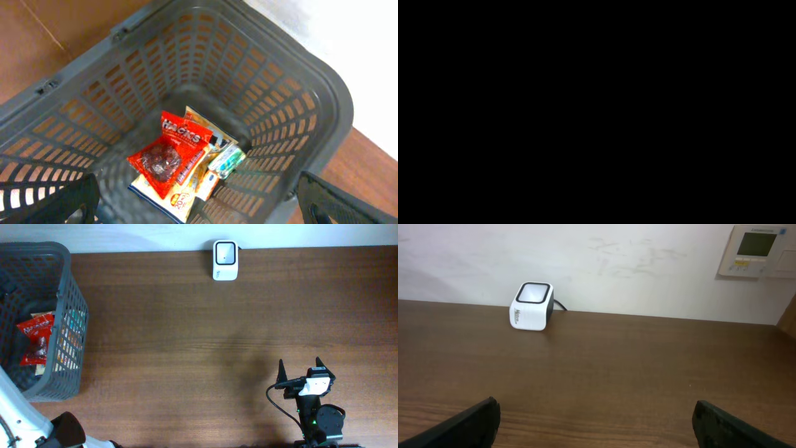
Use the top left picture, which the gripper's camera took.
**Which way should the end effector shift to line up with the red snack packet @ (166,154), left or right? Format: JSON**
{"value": "left"}

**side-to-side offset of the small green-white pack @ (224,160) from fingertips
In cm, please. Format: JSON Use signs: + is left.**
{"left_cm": -5.2}

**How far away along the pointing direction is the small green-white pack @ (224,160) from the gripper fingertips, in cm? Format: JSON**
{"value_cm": 25.7}

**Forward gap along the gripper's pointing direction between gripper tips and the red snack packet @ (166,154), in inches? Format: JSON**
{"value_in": 10.3}

